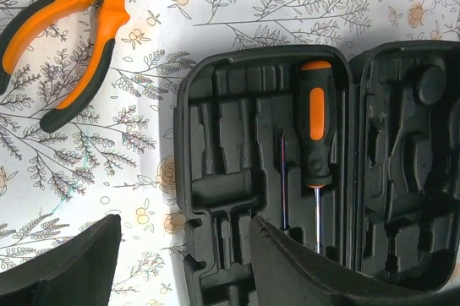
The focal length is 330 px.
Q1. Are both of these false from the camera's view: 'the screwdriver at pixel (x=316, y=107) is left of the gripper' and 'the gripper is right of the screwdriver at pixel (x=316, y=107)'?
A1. Yes

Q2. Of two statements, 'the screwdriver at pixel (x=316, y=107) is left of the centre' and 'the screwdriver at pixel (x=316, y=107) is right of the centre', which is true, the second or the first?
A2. The second

